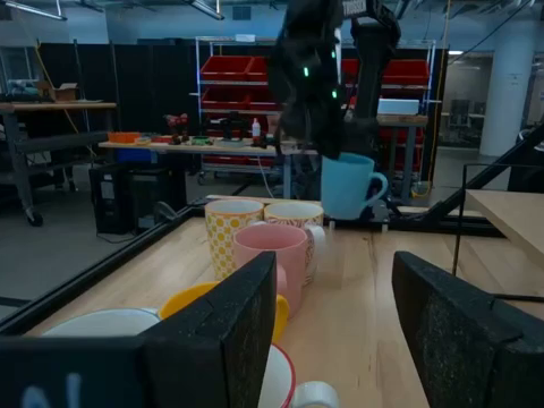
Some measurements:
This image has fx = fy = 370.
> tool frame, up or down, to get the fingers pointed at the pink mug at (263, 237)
down
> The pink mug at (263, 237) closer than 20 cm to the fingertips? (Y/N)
N
